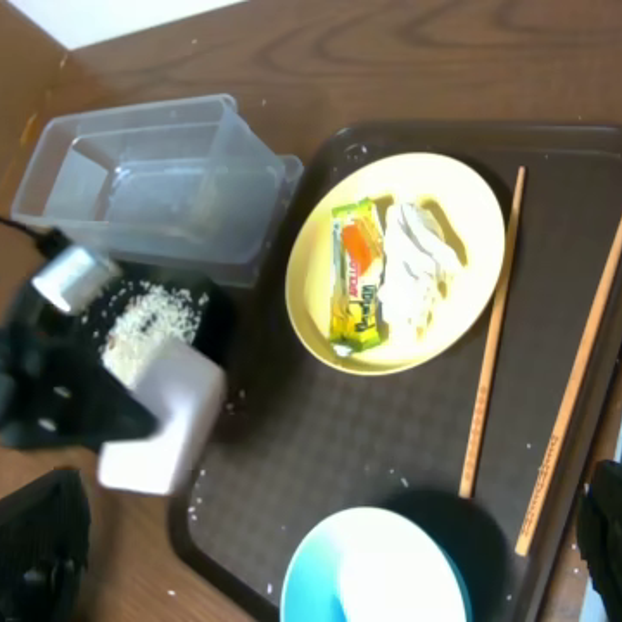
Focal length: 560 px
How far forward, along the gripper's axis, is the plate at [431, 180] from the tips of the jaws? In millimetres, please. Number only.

376

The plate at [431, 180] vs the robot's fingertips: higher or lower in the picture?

higher

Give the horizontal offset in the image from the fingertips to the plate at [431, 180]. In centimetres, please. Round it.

8 to the right

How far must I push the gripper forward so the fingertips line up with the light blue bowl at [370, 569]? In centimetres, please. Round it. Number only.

19

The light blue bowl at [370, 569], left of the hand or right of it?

right

